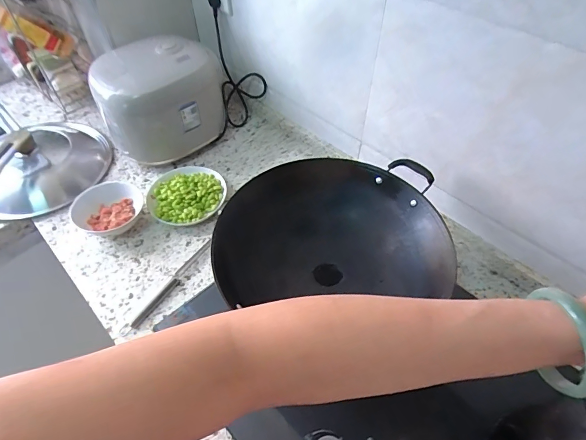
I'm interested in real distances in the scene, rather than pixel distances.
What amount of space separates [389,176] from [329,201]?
0.11 metres

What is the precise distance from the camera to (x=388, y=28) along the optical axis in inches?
23.41

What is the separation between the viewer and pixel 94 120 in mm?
993

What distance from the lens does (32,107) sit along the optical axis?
1.03 metres

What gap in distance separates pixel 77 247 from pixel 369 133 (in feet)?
2.10

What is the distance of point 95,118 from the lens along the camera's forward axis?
39.06 inches

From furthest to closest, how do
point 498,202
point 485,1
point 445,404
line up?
point 445,404 → point 498,202 → point 485,1

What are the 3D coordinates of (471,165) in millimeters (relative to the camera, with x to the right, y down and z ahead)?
(302, -92, 620)

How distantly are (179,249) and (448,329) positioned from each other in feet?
1.98

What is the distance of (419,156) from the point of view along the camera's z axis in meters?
0.69

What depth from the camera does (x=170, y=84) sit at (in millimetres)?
760

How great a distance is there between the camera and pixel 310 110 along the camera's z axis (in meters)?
0.84

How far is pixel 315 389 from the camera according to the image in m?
0.24

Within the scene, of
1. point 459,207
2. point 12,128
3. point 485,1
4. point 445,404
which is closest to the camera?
point 485,1

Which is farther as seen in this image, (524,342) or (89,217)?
(89,217)

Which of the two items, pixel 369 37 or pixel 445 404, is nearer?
pixel 369 37

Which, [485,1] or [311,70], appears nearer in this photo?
[485,1]

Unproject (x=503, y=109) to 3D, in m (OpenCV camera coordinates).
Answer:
(0.306, -0.161, 0.534)

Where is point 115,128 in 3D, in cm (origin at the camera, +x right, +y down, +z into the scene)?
(-39.2, -20.1, 81.1)

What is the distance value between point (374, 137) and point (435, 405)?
1.886 ft

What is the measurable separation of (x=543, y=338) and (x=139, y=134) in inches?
32.10

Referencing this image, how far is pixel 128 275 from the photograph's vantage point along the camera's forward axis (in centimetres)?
69.7

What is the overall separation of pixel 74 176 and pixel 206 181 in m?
0.35
